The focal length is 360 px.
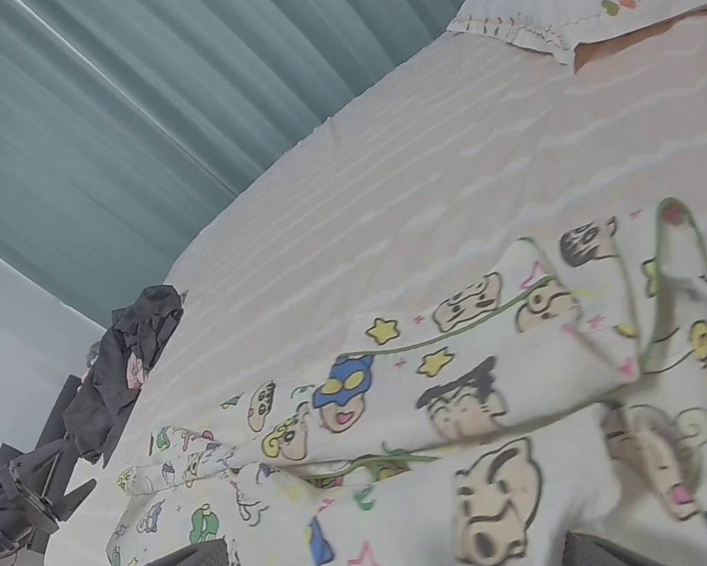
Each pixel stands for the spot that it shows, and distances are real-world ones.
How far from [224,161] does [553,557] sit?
189.3 cm

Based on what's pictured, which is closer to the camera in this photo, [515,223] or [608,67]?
[515,223]

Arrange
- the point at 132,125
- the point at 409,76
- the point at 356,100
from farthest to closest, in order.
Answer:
the point at 132,125
the point at 356,100
the point at 409,76

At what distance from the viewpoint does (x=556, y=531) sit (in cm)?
7.9

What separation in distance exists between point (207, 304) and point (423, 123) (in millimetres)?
515

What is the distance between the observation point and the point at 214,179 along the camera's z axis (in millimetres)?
1764

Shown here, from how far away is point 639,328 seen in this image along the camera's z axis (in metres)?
0.120

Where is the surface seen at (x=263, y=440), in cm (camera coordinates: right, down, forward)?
(-6.2, 10.2, 21.9)

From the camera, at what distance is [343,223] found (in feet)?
1.541

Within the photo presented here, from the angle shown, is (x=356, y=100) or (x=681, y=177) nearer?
(x=681, y=177)

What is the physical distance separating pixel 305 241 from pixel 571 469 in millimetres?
470

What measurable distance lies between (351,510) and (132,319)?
34.78 inches

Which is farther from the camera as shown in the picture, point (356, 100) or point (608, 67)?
point (356, 100)

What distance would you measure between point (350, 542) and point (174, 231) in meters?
2.124

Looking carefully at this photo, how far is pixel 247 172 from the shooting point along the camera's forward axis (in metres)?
1.742

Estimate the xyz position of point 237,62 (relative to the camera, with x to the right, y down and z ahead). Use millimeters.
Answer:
(-491, -945, 1425)

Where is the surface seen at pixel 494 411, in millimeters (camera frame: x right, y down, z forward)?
(54, 47, 123)

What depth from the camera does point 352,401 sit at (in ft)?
0.645

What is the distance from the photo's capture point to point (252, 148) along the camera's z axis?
166.6 cm

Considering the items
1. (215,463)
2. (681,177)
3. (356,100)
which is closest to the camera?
(681,177)

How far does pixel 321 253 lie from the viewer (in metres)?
0.449

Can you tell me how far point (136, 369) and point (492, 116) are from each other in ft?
2.823

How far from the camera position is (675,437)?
100 millimetres
